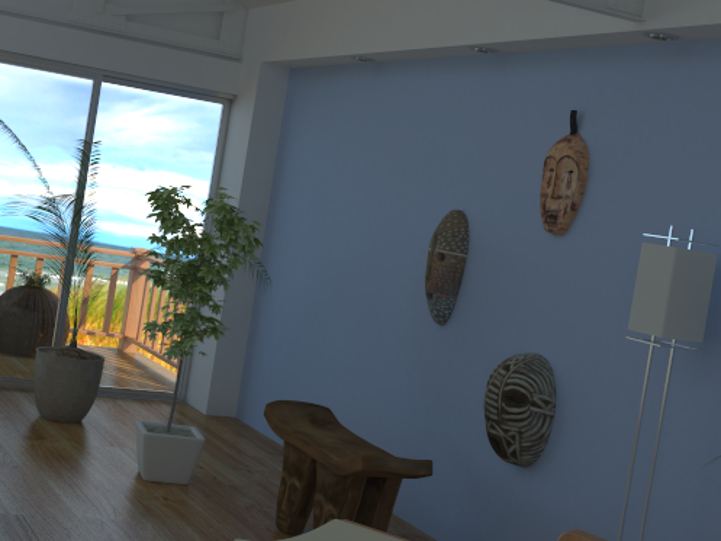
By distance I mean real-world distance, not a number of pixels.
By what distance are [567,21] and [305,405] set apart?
2074 mm

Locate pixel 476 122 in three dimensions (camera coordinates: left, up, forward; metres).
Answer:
(-0.53, 0.68, 5.93)

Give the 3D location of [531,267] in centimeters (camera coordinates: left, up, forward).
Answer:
(-71, 1, 541)

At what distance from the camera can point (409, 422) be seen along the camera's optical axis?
6.14 m

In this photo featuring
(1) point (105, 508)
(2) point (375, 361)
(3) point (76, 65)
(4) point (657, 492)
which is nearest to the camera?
(4) point (657, 492)

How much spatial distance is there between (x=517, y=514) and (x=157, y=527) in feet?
4.81

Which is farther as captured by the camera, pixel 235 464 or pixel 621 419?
pixel 235 464

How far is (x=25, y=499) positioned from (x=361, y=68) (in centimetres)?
303

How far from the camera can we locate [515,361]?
5.24 metres

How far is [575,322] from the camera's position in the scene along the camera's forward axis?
16.7ft

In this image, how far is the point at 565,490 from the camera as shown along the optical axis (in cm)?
504

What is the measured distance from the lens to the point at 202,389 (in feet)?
26.4

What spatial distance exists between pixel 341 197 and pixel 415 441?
63.2 inches

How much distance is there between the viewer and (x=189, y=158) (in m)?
8.15

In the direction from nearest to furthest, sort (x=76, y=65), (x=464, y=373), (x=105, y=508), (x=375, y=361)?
(x=105, y=508) < (x=464, y=373) < (x=375, y=361) < (x=76, y=65)

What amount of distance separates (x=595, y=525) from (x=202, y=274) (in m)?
2.13

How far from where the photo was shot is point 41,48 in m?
7.52

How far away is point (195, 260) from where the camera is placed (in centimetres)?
607

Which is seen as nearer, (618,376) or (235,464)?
(618,376)

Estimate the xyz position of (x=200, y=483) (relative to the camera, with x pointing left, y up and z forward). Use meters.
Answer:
(0.76, -1.01, 6.12)

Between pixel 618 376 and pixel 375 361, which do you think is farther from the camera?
pixel 375 361

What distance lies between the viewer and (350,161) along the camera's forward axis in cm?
703

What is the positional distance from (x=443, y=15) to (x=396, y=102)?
81 cm
